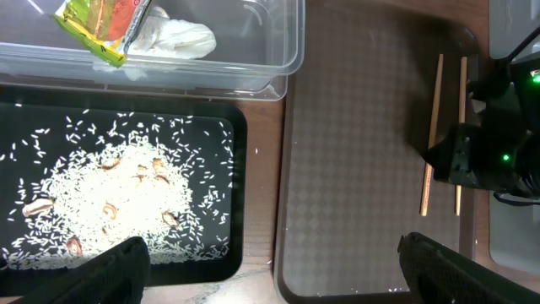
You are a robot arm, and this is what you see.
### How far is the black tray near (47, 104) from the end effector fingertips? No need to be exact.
The black tray near (47, 104) is located 311 millimeters from the end effector's fingertips.

